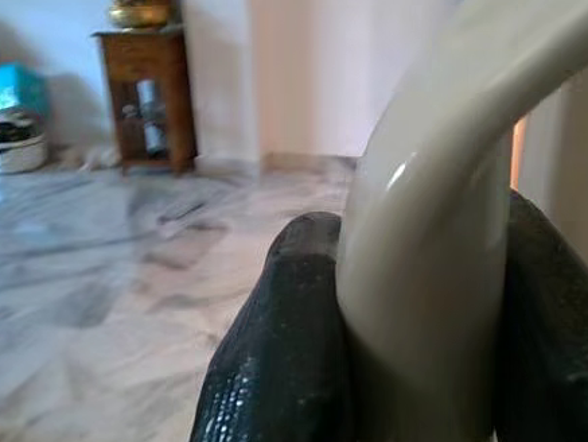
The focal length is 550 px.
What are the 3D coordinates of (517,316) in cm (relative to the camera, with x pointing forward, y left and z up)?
(6.0, -2.6, -1.1)

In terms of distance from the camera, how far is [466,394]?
0.07 meters

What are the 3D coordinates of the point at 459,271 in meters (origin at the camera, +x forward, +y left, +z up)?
(0.057, -0.018, -0.005)

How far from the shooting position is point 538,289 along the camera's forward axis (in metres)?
0.06

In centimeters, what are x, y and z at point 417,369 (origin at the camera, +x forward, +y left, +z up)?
(6.3, -1.5, -1.8)

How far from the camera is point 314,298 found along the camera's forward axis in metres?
0.06

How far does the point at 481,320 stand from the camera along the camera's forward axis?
6.1cm

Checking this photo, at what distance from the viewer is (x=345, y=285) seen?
63mm

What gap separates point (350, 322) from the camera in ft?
0.21

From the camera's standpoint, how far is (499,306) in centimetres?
6.3

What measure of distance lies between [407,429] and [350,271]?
0.076 ft

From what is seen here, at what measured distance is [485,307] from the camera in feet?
0.20

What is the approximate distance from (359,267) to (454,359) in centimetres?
1.6

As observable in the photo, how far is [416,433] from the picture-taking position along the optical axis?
0.07 m
